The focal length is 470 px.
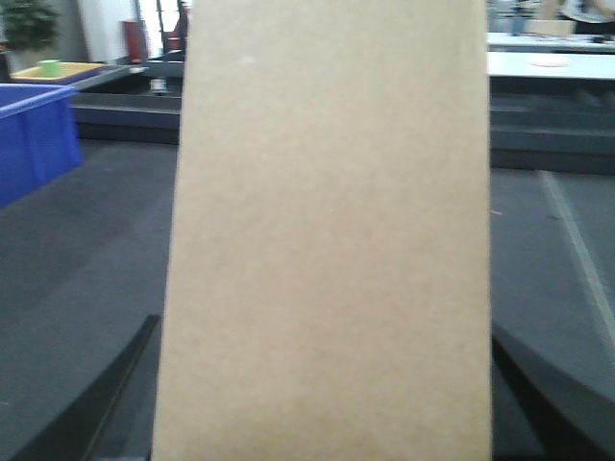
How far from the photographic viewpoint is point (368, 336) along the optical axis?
3.34 inches

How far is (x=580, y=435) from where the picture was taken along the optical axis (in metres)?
0.071

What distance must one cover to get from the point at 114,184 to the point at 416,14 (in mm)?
972

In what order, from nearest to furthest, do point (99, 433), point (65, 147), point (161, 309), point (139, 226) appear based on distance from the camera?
1. point (99, 433)
2. point (161, 309)
3. point (139, 226)
4. point (65, 147)

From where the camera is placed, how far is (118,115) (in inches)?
48.11

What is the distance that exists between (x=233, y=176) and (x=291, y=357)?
35 millimetres

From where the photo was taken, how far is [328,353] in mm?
85

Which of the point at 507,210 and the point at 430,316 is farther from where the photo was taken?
the point at 507,210

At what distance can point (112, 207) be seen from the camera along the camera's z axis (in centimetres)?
87.8

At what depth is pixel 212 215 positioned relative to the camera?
0.290 ft

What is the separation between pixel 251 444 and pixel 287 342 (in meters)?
0.018

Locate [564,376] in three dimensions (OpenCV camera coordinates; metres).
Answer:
(0.049, 0.031, 0.092)

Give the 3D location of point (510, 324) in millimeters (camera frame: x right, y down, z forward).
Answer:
(241, 130, 567)

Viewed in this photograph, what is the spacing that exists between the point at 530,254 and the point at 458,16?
0.698 m

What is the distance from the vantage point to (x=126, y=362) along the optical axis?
10.7cm

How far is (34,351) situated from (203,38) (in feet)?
1.852

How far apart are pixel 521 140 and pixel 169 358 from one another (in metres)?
1.046

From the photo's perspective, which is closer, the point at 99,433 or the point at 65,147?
the point at 99,433

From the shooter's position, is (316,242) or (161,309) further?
(161,309)

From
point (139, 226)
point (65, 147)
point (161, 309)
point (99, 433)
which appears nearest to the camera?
point (99, 433)

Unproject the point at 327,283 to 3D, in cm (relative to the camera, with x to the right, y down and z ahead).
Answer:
(0.4, 1.3, 8.6)

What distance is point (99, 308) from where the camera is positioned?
0.614 meters

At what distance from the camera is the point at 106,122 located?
123.3 centimetres
